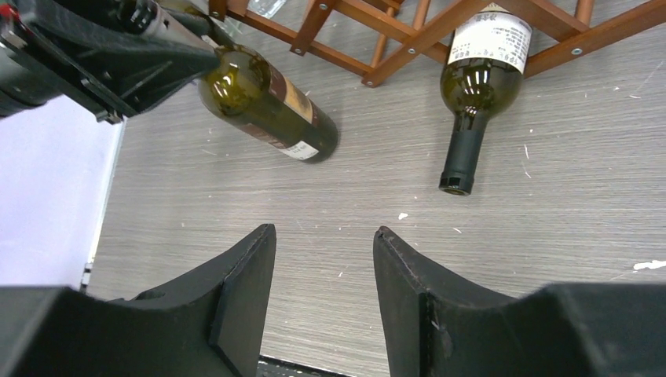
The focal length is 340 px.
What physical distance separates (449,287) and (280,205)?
424 millimetres

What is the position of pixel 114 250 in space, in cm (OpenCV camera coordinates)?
(-39.8, 10.8, 62.4)

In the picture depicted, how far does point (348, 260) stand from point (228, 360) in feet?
1.158

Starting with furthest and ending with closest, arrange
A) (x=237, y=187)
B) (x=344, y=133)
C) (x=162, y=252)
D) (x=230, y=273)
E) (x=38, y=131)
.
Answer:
(x=38, y=131) → (x=162, y=252) → (x=237, y=187) → (x=344, y=133) → (x=230, y=273)

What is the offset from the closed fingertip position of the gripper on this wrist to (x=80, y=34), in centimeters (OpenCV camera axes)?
(-14.9, -11.5, 5.7)

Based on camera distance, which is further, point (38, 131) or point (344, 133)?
point (38, 131)

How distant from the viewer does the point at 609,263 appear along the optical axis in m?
0.318

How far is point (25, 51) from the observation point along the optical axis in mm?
201

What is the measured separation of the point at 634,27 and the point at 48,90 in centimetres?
45.2

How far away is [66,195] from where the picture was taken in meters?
0.669

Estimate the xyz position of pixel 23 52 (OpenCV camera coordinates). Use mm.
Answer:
(-182, -84, 201)

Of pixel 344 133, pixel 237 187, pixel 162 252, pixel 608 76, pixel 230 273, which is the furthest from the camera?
pixel 162 252

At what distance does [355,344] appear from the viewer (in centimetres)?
40.1

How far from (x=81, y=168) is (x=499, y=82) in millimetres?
768

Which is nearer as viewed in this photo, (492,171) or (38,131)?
(492,171)

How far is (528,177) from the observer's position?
36.5 cm

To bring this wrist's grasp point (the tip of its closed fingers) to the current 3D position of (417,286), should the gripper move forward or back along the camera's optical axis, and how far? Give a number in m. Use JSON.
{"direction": "back", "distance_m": 0.069}

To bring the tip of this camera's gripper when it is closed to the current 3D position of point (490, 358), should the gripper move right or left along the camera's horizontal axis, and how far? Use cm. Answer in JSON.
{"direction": "right", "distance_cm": 2.7}

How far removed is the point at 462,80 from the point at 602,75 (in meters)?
0.177

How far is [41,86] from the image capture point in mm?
234

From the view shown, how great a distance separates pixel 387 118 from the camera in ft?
1.485

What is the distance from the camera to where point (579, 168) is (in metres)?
0.347

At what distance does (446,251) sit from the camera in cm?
38.3

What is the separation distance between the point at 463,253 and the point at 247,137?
365mm

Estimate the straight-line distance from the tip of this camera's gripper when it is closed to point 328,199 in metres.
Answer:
0.312

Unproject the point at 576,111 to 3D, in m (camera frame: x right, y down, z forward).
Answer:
(0.266, -0.087, 0.360)

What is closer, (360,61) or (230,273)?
(230,273)
